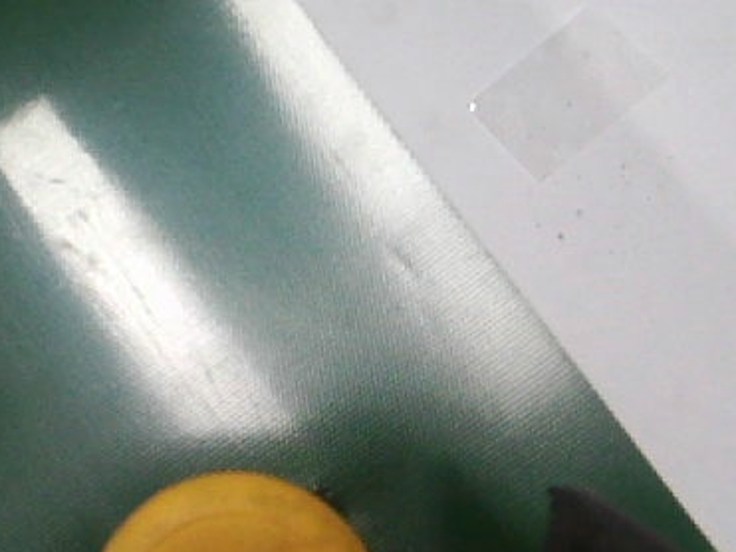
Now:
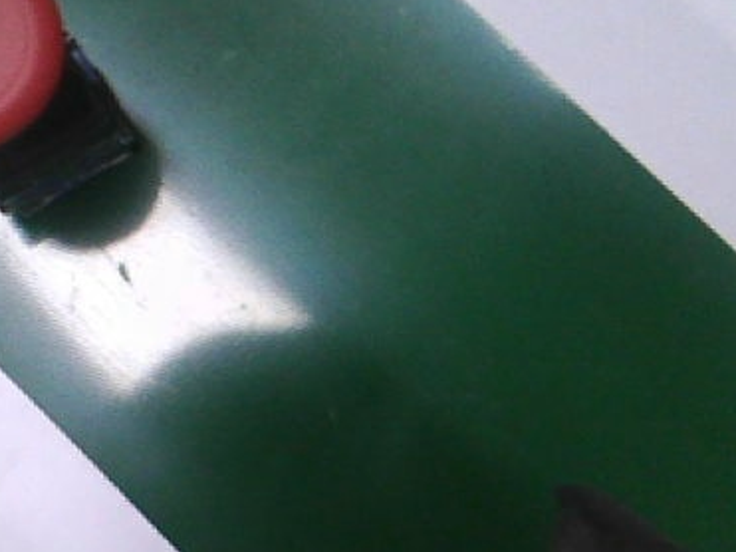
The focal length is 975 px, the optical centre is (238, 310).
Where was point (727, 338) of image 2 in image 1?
out of view
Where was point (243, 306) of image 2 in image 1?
out of view
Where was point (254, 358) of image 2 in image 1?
out of view
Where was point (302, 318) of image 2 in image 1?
out of view
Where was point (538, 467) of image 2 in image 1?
out of view
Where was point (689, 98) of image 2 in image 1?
out of view
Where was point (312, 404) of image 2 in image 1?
out of view
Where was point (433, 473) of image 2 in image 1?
out of view
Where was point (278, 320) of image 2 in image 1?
out of view
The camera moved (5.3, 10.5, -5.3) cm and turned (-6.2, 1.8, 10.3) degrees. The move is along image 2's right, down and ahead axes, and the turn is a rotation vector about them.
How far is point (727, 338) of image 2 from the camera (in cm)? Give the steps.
Match in image 1: out of view, so can't triangulate
Depth by eye: about 24.0 cm
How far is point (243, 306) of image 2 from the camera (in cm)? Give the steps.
Match in image 1: out of view, so can't triangulate
Depth by eye: about 24.3 cm
